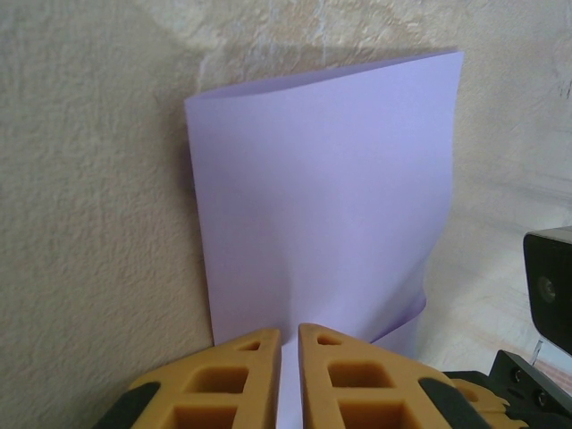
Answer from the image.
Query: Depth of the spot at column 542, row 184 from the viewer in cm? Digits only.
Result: 24.5
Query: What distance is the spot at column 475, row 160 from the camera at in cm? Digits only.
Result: 14.7
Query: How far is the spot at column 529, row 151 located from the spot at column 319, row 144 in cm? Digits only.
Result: 17.9
